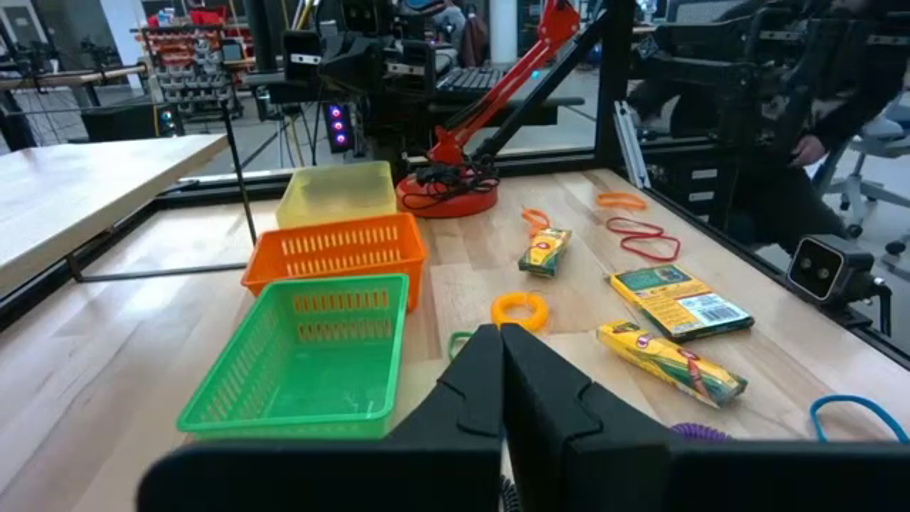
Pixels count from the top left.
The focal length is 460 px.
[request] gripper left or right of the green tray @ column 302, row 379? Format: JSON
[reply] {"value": "right"}
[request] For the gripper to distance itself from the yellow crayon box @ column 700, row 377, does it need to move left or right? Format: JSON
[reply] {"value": "left"}
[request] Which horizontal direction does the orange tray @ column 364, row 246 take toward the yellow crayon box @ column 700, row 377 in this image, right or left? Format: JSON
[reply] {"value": "right"}
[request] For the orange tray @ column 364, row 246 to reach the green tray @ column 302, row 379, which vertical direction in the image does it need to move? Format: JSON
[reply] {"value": "down"}
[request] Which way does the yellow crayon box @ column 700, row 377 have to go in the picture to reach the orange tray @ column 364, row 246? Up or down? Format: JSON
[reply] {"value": "up"}
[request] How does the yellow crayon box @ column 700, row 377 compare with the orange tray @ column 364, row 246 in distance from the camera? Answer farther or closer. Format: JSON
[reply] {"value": "closer"}
